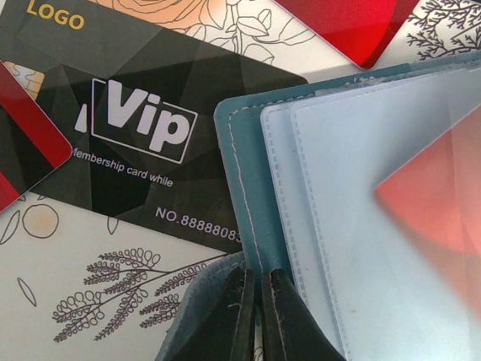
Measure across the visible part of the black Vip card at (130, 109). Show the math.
Physical size: about 5.4 cm
Opposite edges: (95, 212), (160, 27)
Apparent size = sqrt((160 - 95)^2 + (212 - 27)^2) = 196 px
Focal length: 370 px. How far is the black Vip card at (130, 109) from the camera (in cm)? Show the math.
Depth = focal length * physical size / apparent size = 370 * 5.4 / 196 = 10.2 cm
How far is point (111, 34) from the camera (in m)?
0.100
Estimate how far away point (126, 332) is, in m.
0.097
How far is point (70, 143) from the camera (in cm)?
9.7
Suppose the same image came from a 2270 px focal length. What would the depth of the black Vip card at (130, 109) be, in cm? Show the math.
Depth = focal length * physical size / apparent size = 2270 * 5.4 / 196 = 62.5 cm
